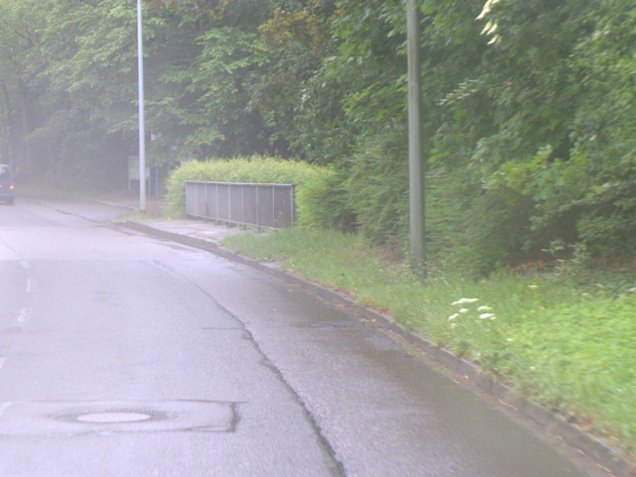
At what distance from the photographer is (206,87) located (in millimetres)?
62324

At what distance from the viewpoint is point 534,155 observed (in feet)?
70.8

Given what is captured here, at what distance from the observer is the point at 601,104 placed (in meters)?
18.8

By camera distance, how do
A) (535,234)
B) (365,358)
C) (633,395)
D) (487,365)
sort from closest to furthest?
(633,395) → (487,365) → (365,358) → (535,234)

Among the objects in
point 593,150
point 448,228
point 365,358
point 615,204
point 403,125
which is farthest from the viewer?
point 403,125

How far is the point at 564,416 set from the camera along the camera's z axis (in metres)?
12.5

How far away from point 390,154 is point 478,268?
23.3 feet

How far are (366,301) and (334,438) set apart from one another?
38.0ft

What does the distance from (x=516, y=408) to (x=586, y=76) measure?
6.41 metres

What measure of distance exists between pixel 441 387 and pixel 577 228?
9.05 m

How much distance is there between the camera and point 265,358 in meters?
17.1

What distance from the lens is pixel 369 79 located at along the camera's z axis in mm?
34512

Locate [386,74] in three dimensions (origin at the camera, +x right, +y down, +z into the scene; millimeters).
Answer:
(1113, -2629, 34028)

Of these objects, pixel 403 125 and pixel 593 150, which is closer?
pixel 593 150

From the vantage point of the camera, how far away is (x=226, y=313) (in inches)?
886

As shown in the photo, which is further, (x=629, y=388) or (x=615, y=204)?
(x=615, y=204)

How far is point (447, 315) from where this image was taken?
58.7ft

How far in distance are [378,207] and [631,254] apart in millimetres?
9776

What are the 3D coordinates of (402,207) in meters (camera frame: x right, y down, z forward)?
(1.14, -0.42, 28.33)

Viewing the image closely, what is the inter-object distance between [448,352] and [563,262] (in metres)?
6.11

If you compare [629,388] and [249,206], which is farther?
[249,206]

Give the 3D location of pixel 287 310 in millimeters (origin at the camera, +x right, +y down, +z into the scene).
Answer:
(-334, 781, 22934)

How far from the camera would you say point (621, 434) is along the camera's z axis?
36.4ft
